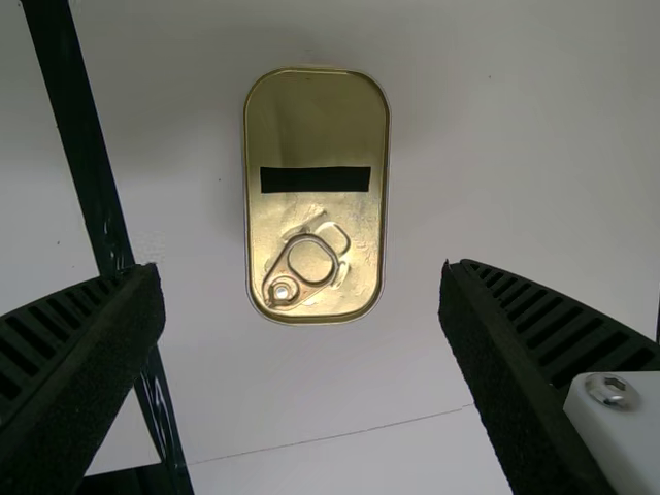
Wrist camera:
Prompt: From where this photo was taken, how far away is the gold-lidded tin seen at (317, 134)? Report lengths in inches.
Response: 6 inches

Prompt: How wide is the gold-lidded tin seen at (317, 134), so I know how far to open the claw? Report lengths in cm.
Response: 6 centimetres

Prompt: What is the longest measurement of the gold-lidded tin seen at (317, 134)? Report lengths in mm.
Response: 101 millimetres

